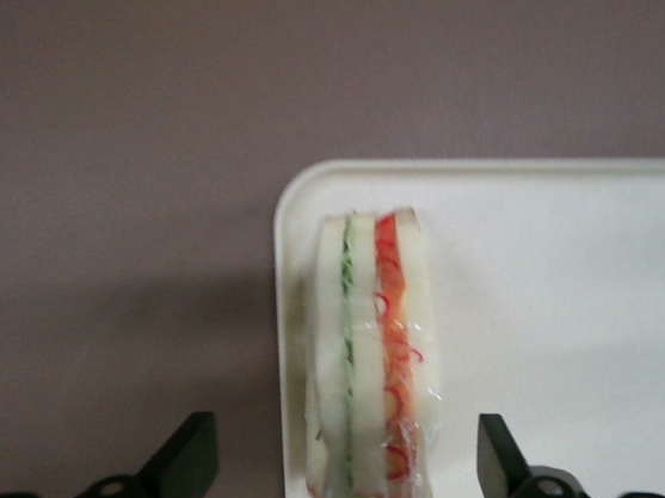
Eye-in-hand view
Q: Give the pixel coordinates of the tray.
A: <597, 305>
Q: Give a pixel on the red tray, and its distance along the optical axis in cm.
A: No red tray visible.
